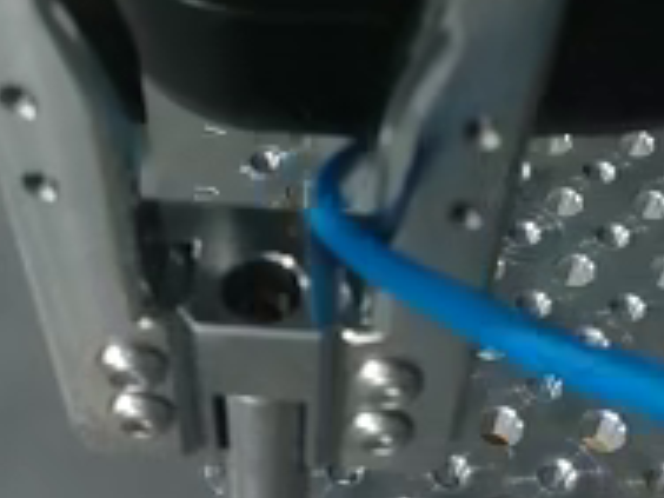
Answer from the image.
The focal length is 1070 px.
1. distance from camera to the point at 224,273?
8.2 centimeters or so.
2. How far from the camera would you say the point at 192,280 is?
Close to 8.2 centimeters.
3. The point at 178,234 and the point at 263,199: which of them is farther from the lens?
The point at 263,199, by depth.
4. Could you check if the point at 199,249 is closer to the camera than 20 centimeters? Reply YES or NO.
YES
